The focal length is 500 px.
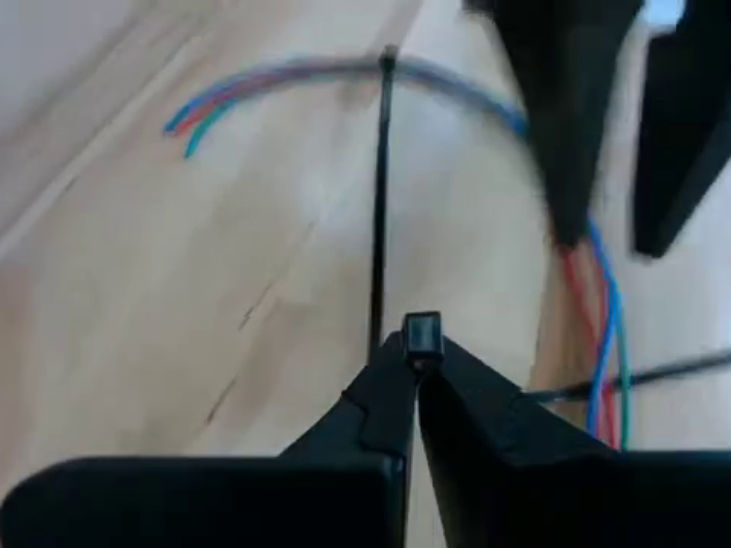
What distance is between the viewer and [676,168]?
0.118m

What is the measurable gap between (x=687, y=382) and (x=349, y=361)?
0.124 meters

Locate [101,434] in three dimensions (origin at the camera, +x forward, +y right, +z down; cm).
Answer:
(14.7, -7.7, 4.7)

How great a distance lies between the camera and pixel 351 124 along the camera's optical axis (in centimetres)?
23.0

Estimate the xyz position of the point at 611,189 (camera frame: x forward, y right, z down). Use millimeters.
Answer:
(228, 115, -40)

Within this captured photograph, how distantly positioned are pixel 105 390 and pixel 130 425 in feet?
0.047

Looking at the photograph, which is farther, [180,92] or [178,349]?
[180,92]

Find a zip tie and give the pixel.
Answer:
(381,200)

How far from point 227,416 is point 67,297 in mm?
69

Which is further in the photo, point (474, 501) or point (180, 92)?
point (180, 92)

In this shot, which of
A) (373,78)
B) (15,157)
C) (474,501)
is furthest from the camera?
(373,78)

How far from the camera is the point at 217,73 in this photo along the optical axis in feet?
0.782

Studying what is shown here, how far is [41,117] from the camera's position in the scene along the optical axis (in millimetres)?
211

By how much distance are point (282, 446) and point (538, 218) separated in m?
0.140

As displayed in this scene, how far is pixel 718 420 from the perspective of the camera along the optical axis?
17.0 centimetres

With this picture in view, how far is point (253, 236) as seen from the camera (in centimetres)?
19.0

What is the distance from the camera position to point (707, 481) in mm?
34

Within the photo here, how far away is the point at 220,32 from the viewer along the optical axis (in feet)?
0.842
